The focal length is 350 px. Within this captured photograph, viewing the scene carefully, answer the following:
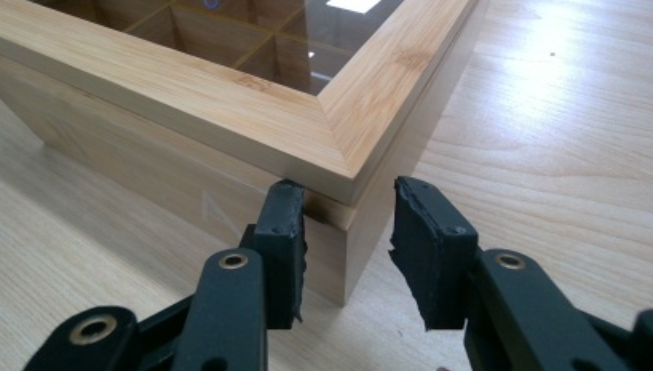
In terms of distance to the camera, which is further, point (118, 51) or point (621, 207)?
point (621, 207)

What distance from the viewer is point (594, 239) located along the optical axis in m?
0.179

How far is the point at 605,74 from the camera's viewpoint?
255 mm

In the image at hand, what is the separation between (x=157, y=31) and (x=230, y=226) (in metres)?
0.115

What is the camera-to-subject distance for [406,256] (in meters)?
0.088

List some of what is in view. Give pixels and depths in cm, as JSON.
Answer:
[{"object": "box", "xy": [224, 112], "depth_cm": 9.3}]

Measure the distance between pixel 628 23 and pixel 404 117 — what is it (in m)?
0.316

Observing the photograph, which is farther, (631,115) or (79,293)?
(631,115)

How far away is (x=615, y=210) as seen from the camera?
0.617ft

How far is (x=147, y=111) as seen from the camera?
0.109 m

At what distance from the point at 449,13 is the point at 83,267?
8.52 inches

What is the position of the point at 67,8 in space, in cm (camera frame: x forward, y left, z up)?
(20.4, 15.5, 10.6)

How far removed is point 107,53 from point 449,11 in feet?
0.448

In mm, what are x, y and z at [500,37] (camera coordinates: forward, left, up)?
(287, -144, 122)

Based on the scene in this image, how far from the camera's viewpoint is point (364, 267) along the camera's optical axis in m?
0.172

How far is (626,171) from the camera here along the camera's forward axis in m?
0.203

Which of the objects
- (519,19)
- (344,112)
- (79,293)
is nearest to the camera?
(344,112)

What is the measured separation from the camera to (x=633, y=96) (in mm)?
240
